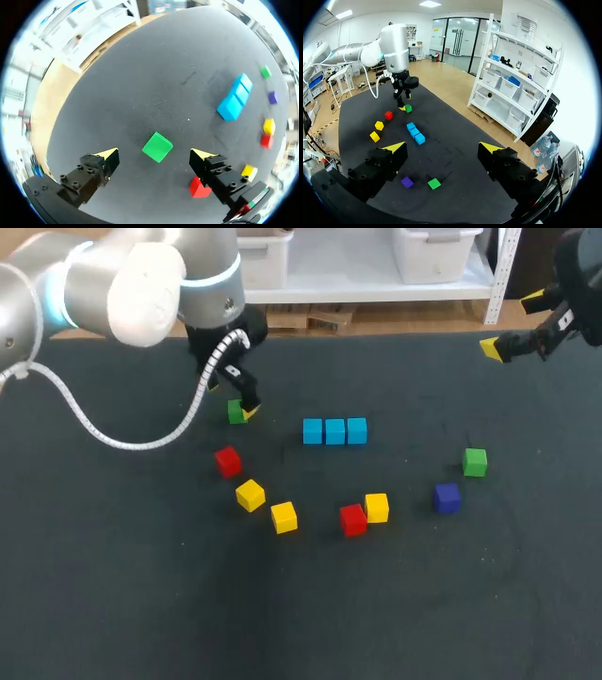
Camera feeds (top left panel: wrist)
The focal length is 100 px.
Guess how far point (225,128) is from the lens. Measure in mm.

144 millimetres

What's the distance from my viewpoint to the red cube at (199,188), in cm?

11.0 centimetres

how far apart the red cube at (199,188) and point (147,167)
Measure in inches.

3.8 inches

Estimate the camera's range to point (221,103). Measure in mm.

138 millimetres

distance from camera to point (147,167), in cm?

14.8 centimetres

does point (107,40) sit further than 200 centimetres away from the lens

no

